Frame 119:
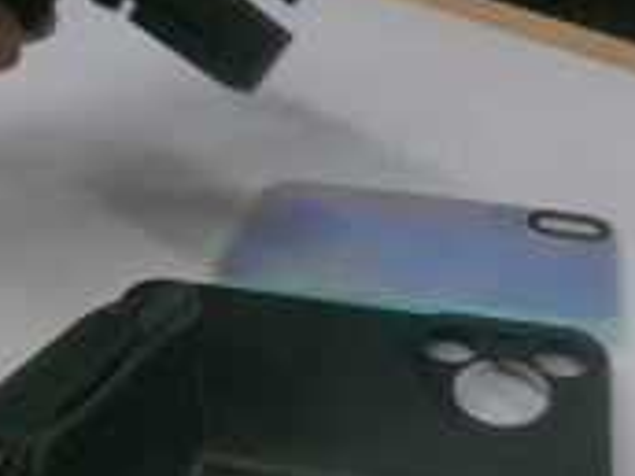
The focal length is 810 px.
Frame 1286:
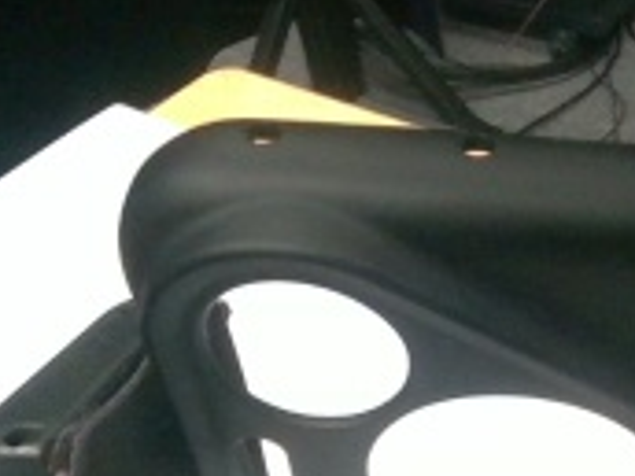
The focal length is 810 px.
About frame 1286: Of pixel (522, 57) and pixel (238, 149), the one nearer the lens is pixel (238, 149).
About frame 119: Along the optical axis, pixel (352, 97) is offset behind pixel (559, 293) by 15.6 cm.
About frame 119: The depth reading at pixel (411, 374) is 24.1 cm.
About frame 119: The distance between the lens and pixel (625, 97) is 42.6 cm.
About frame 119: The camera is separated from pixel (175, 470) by 8.7 cm.
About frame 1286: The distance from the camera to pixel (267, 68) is 157.8 cm.
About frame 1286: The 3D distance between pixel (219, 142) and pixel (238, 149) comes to 0.2 cm.
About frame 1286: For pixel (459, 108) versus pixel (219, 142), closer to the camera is pixel (219, 142).
